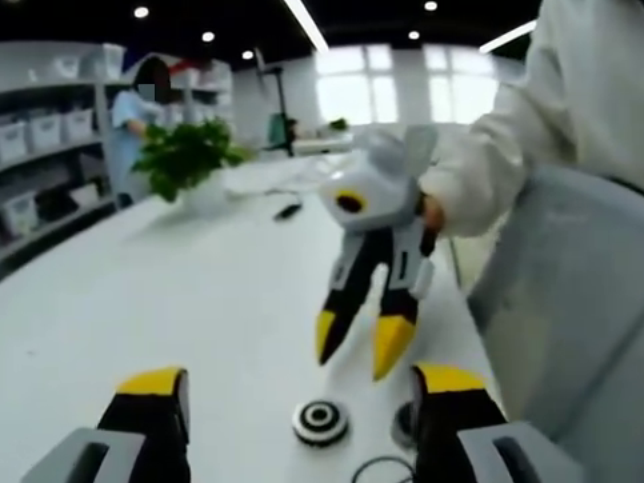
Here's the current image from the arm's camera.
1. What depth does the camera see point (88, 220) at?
It's about 1948 millimeters away.
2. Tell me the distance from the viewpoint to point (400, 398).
It's 211 millimeters away.
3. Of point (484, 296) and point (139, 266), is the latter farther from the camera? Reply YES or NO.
YES
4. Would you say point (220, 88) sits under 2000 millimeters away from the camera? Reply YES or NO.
NO
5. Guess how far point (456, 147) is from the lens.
That's 286 millimeters.
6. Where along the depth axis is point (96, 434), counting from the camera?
It's 47 millimeters away.
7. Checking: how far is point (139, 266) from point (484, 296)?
About 605 millimeters, straight-line.
